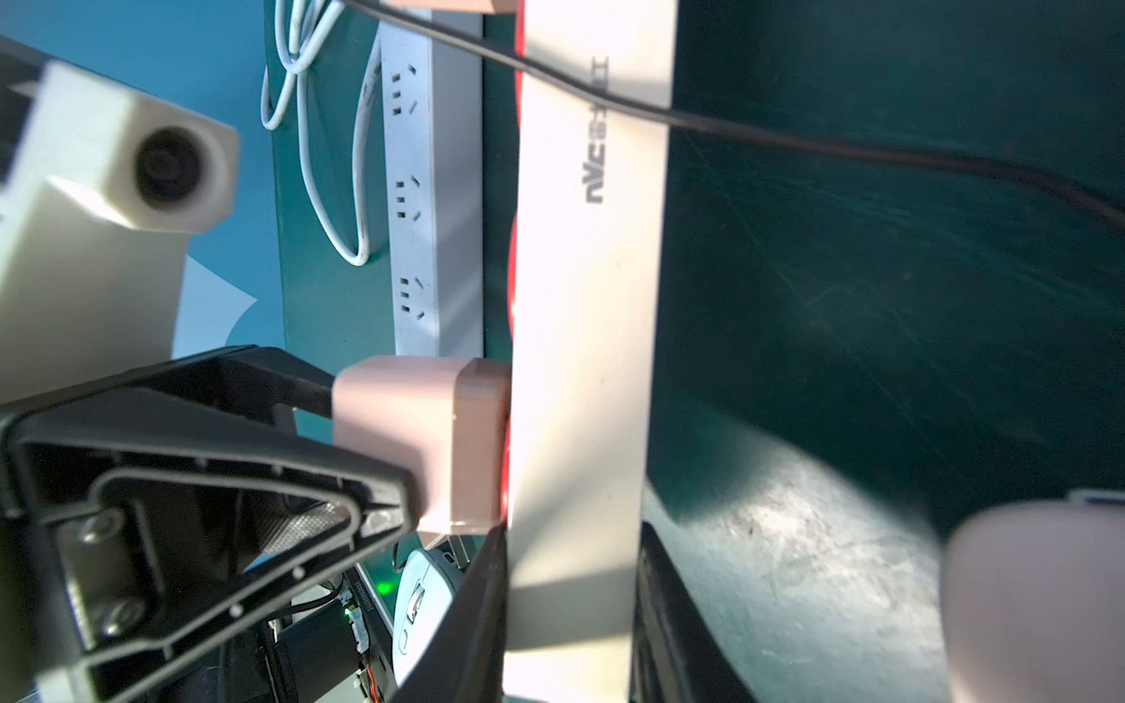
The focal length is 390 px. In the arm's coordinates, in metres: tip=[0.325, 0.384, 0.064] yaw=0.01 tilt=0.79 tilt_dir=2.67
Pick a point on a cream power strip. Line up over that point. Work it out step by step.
Cream power strip: at (585, 304)
Spot straight below the gripper: (563, 560)
Offset right in the picture ≈ 0.013 m
Offset up in the picture ≈ 0.059 m
Picture right, in the arm's axes = (cos(yaw), sin(yaw)) = (cos(0.01), sin(0.01)) = (1.000, 0.010)
Picture up, in the arm's axes = (-sin(yaw), cos(yaw)) = (-0.010, 1.000)
Move = offset right × picture right + offset up × picture up = 0.013 × (1.000, 0.010) + 0.059 × (-0.010, 1.000) = (0.012, 0.059) m
Target = tip + move = (0.325, 0.384) + (0.012, 0.059) = (0.337, 0.443) m
Length of the move = √(0.012² + 0.059²) = 0.060 m
Lined up before the move (within 0.02 m)? 0.060 ≥ 0.02, so no
